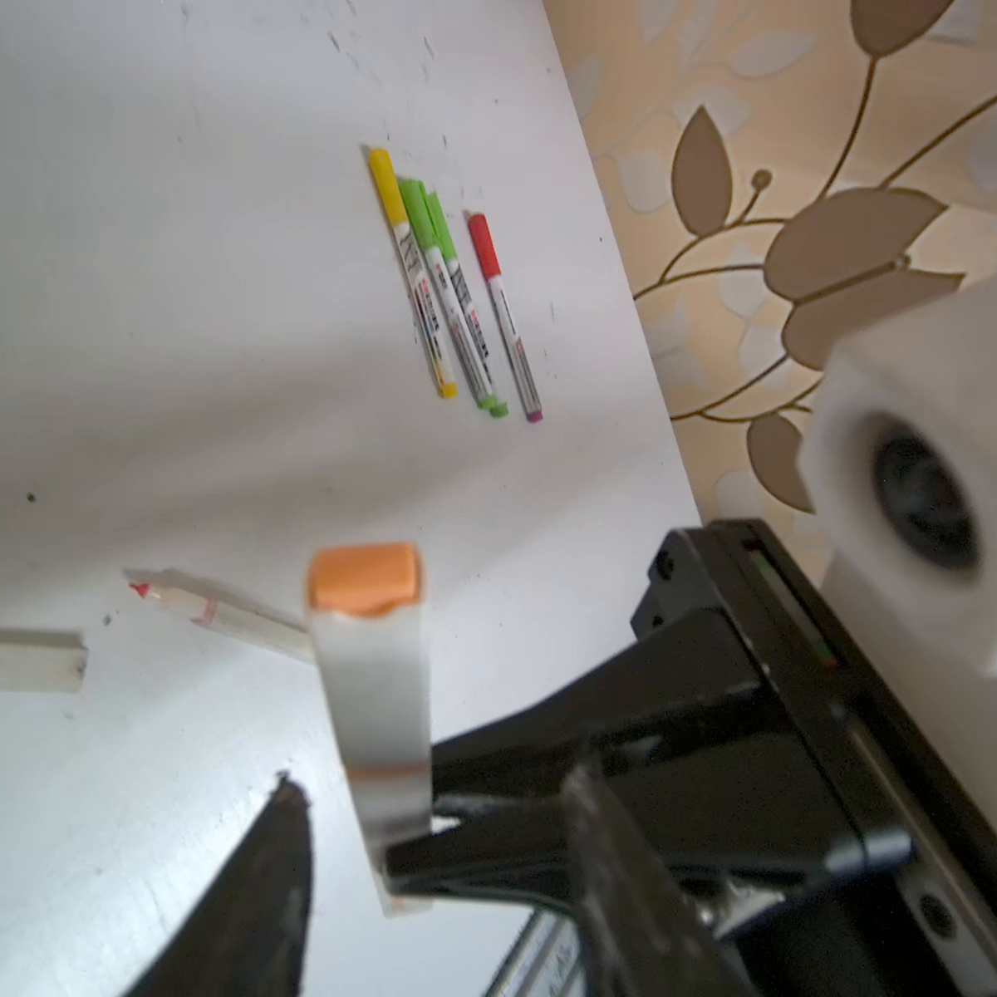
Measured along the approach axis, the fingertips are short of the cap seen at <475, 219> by 36.7 centimeters.
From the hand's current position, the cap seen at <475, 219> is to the right.
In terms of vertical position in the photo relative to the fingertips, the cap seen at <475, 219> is further up.
